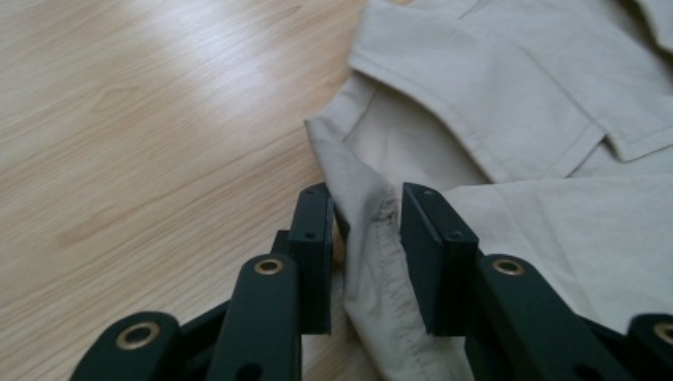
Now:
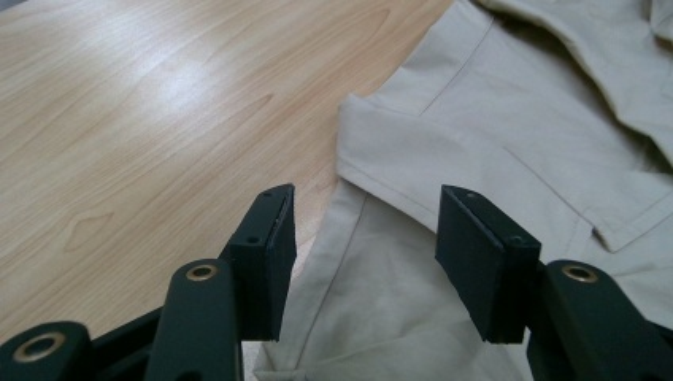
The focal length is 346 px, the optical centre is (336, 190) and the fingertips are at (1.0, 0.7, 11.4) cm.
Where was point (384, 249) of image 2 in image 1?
[383, 138]
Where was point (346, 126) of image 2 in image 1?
[363, 23]
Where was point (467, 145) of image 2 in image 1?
[480, 37]
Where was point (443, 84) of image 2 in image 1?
[472, 4]
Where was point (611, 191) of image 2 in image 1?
[634, 105]
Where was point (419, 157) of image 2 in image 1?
[430, 49]
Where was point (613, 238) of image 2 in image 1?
[627, 148]
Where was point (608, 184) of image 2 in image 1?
[632, 99]
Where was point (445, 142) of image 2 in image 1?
[458, 34]
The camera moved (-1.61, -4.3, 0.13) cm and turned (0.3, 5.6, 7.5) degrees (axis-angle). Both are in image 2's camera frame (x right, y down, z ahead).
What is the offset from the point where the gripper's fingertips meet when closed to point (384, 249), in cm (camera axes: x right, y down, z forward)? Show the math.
Match in image 1: (383, 138)
Lens distortion: small
Without the rotation = (383, 138) rotated by (-0.3, -5.6, -7.5) degrees = (342, 137)
Shift in y = 137 - 249 = -112 px
Pixels from centre = 137 - 190 = -53 px
Depth = (focal length * move down - pixels from centre * move ahead) / shift = (346 * (-4.3) - (-53) * 0.13) / (-112) = (-1487.8 - (-6.89)) / (-112) = -1480.91 / (-112) = 13.2 cm
Right of the camera = (x - centre x) * depth / focal length = (384 - 336) * 13.2 / 346 = 1.8 cm
Down from the camera = (y - centre y) * depth / focal length = (249 - 190) * 13.2 / 346 = 2.3 cm
Offset = (right, down, depth) - fingertips = (1.8, 2.3, 13.2) - (1.0, 0.7, 11.4) = (0.8, 1.6, 1.8) cm
If I closed now, would that point be between the fingertips? no
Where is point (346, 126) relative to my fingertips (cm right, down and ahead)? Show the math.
Match in image 1: (363, 23)
Lens distortion: small
Without the rotation = (363, 23) rotated by (-0.3, -5.6, -7.5) degrees = (307, 25)
Shift in y = 25 - 126 = -101 px
Pixels from centre = 25 - 190 = -165 px
Depth = (focal length * move down - pixels from centre * move ahead) / shift = (346 * (-4.3) - (-165) * 0.13) / (-101) = (-1487.8 - (-21.45)) / (-101) = -1466.35 / (-101) = 14.5 cm
Right of the camera = (x - centre x) * depth / focal length = (346 - 336) * 14.5 / 346 = 0.4 cm
Down from the camera = (y - centre y) * depth / focal length = (126 - 190) * 14.5 / 346 = -2.7 cm
Offset = (right, down, depth) - fingertips = (0.4, -2.7, 14.5) - (1.0, 0.7, 11.4) = (-0.6, -3.4, 3.1) cm
If I closed now, would that point be between the fingertips? no
